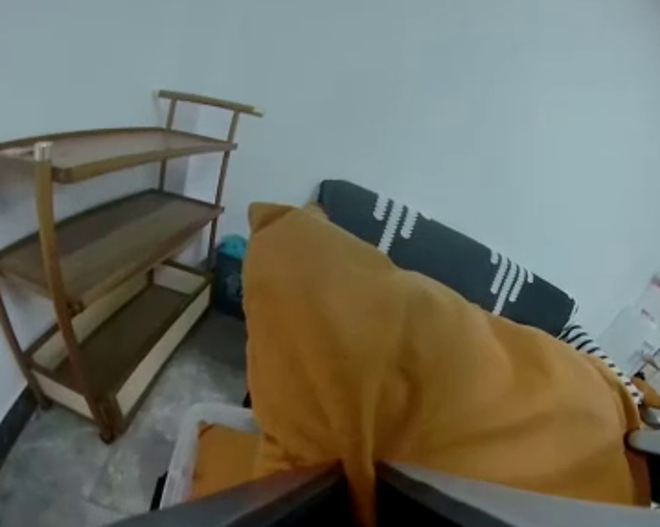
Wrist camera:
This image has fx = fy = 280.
The depth at the point at (513, 94) is 93.1 centimeters.
Of the point at (320, 186) and the point at (190, 329), the camera is closer to the point at (190, 329).
The segment joining the point at (234, 230) and the point at (320, 186) has a length of 40.3 centimeters.
The distance between the lens and the point at (214, 87) is 94.8 centimeters.
When the point at (234, 230) and the point at (144, 480) are compared by distance to the camera, the closer is the point at (144, 480).
Judging by eye, the point at (214, 259) is 105.1 centimeters from the camera.
